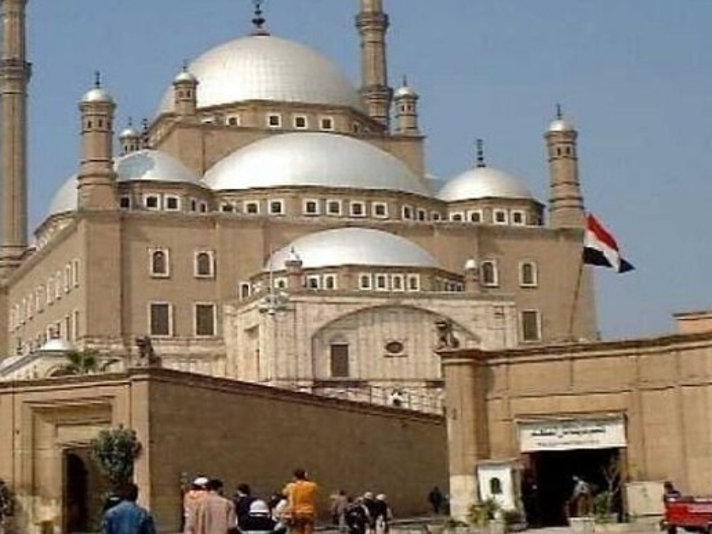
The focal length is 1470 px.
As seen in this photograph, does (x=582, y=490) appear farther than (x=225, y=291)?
No

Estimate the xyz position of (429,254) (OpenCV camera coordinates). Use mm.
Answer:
(2993, -505, 60393)

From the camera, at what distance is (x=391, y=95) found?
2941 inches

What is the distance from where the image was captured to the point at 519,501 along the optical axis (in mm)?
27738

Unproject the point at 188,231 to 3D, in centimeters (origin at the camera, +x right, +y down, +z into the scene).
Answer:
(-665, -143, 5816)

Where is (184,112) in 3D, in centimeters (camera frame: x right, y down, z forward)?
(-795, -716, 6790)

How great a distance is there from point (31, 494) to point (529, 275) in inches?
1433

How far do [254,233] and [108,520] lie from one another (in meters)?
47.1

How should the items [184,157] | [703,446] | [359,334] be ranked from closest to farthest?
[703,446]
[359,334]
[184,157]

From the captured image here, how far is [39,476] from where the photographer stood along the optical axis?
104 feet

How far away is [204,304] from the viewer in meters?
57.6

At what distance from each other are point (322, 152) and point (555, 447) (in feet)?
119

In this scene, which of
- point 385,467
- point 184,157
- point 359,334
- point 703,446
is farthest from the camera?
point 184,157

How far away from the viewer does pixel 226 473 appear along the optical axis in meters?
32.2

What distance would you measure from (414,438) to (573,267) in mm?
24817

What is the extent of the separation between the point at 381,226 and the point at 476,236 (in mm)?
4815

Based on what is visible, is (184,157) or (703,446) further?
(184,157)

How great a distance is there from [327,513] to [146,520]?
79.5ft

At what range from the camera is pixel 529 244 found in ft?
214

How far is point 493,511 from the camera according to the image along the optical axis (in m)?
27.5

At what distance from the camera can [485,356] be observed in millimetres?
28485

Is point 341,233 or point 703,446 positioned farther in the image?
point 341,233

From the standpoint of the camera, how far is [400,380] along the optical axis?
51.6m
